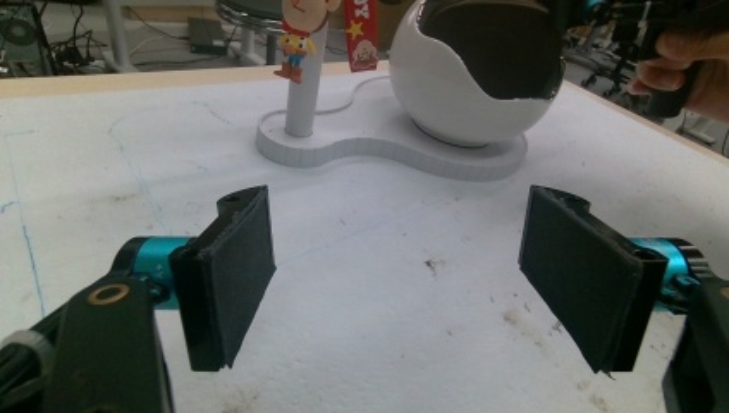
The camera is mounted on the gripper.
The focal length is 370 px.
estimated depth of the white post seen at (303, 104) = 25.3 centimeters
d(the bowl seen at (465, 110), the cartoon charm seen at (296, 40)) = 13.0 centimeters
lens-to-cartoon charm seen at (296, 40) distance = 19.5 centimeters
true distance the white post seen at (303, 104) to the spot at pixel (353, 133) = 4.9 centimeters
more remote of the spot at pixel (81, 286) and the bowl seen at (465, 110) = The bowl seen at (465, 110)
the spot at pixel (226, 341) distance from lens = 7.6 centimeters
the spot at pixel (415, 183) depth (from camera) = 27.7 centimeters
